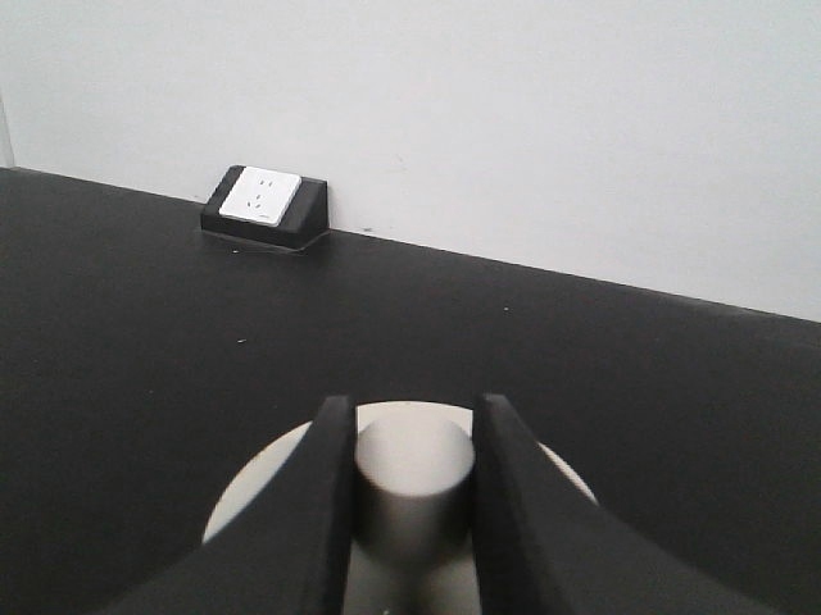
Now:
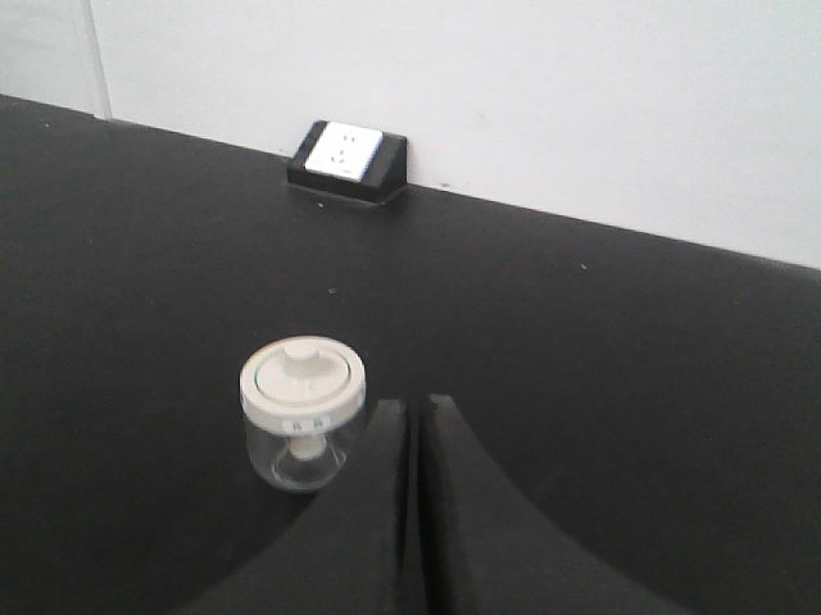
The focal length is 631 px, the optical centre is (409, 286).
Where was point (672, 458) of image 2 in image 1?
hidden
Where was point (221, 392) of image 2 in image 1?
[107, 458]
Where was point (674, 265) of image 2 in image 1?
[594, 305]
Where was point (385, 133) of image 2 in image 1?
[304, 178]
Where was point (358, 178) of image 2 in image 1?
[275, 223]
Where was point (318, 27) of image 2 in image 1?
[232, 72]
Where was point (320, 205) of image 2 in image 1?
[234, 252]
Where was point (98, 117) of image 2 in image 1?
[1, 165]
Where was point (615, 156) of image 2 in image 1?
[532, 199]
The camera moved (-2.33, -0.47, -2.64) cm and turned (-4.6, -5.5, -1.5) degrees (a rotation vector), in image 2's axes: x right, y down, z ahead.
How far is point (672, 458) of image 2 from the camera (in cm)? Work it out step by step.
Match in image 1: hidden, so can't triangulate
Estimated depth ~ 47.0 cm
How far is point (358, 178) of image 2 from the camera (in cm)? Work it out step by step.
Match in image 1: (275, 223)
Lens distortion: small
Corrected for the turn = (275, 223) rotated by (4.6, 5.5, 1.5) degrees = (338, 170)
Parallax in x = 338 - 358 = -20 px
Pixels from centre = 338 - 409 = -71 px
Depth = (focal length * move right - pixels from centre * move ahead) / parallax = (631 * (-2.33) - (-71) * (-2.64)) / (-20) = (-1470.23 - 187.44) / (-20) = -1657.67 / (-20) = 82.9 cm
